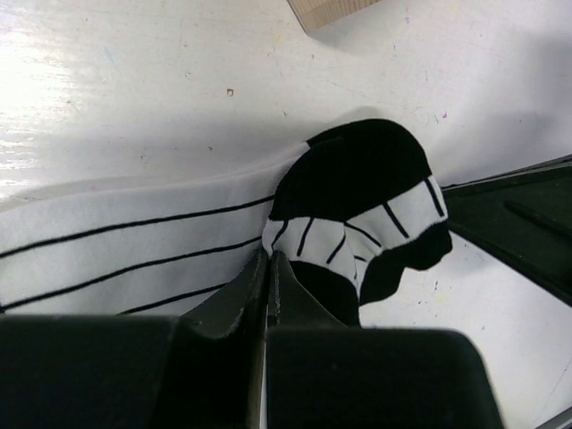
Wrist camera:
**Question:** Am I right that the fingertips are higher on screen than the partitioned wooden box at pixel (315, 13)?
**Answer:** No.

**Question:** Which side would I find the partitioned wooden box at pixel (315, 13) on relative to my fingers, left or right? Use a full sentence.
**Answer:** Compared with the jaws, the partitioned wooden box is off to the right.

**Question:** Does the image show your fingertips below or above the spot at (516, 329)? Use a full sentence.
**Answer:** The fingertips appear above the spot at (516, 329) in the image.

